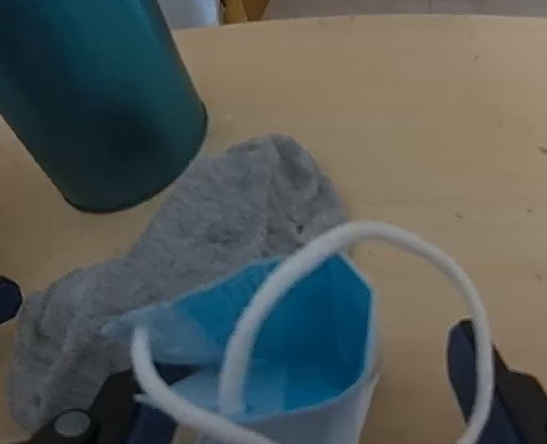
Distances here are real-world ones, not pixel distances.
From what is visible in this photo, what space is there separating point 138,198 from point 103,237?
2.4 centimetres

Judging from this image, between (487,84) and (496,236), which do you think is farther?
(487,84)

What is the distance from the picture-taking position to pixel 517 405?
7.8cm

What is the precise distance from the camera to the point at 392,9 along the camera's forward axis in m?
1.547

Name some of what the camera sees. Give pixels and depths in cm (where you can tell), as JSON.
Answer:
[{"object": "folded blue face mask", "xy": [273, 424]}, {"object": "canister", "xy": [57, 57], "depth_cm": 16.1}, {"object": "sock", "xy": [193, 265], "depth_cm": 16.0}]

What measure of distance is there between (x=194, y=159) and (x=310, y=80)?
0.069m

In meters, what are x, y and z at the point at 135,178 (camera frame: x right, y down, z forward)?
(-0.062, -0.019, 0.211)

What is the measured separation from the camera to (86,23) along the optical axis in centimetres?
15.9

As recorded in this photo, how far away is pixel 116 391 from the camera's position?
3.52 inches

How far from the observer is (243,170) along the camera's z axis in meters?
0.175

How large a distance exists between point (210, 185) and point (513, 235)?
110mm

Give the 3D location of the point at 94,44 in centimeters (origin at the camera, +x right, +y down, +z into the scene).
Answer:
(-6.8, -6.5, 16.6)

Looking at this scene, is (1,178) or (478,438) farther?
(1,178)

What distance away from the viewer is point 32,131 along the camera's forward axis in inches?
7.35

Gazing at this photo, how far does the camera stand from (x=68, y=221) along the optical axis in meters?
0.221

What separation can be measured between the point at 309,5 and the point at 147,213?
1.670 metres

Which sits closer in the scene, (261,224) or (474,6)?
(261,224)

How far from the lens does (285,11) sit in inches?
65.83
